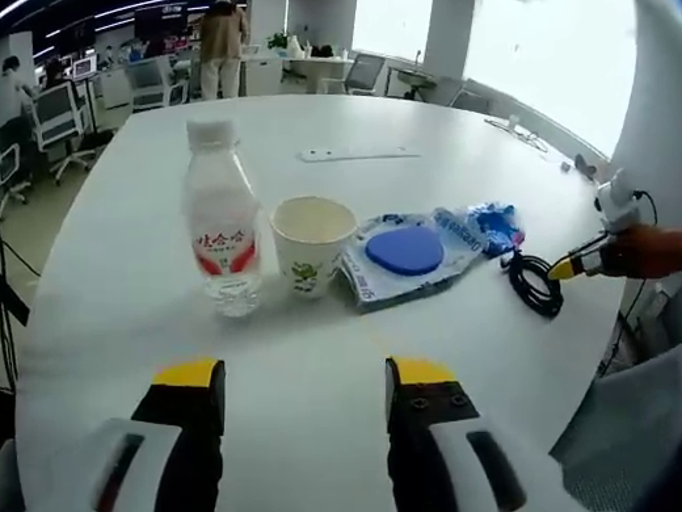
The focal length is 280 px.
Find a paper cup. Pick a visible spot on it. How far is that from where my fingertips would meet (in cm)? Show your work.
Where the fingertips would meet: at (300, 347), depth: about 12.4 cm
Paper cup: at (314, 229), depth: about 26.3 cm
Forward = object depth - fingertip depth = 26.3 - 12.4 = 13.9 cm
Right of the fingertips: about 1.0 cm
Down from the fingertips: about -6.1 cm
Total distance = sqrt(forward^2 + right^2 + down^2) = sqrt(13.9^2 + 1.0^2 + (-6.1)^2) = 15.2 cm
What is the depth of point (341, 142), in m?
0.591
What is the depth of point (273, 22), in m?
4.296
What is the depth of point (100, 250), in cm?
29.1
